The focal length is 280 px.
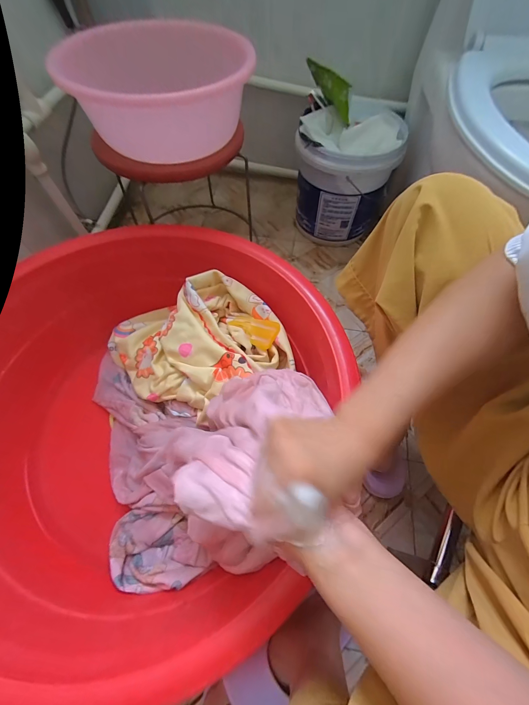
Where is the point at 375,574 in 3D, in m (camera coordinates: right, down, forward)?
(0.080, 0.160, 0.205)

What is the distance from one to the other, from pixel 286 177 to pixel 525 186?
736mm

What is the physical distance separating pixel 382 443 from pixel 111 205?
84.9cm

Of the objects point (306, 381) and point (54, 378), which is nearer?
point (306, 381)

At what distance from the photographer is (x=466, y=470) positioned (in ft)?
1.065

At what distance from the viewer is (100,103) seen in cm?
41.5

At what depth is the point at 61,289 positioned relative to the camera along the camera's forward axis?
0.568 metres

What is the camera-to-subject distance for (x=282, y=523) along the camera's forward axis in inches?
8.27

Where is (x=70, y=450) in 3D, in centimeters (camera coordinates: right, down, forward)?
(-39.3, 19.9, 57.6)

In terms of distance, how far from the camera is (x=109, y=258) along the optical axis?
0.568m

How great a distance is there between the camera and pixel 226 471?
0.863 feet

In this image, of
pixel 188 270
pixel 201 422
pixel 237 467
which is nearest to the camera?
pixel 237 467

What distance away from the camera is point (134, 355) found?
586 mm

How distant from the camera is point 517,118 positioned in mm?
549

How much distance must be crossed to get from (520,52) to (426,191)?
18.95 inches

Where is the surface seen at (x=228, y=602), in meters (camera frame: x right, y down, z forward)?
(-0.041, 0.289, 0.329)

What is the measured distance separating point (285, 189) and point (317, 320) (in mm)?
688

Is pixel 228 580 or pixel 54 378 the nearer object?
pixel 228 580

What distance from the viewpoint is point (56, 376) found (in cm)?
60.3

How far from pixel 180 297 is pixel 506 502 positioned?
547 millimetres

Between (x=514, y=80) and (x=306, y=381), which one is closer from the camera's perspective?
(x=306, y=381)

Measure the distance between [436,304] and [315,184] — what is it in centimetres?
56.3

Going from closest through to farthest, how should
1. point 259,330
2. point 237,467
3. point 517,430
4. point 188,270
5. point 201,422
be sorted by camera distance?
point 237,467 → point 517,430 → point 201,422 → point 259,330 → point 188,270
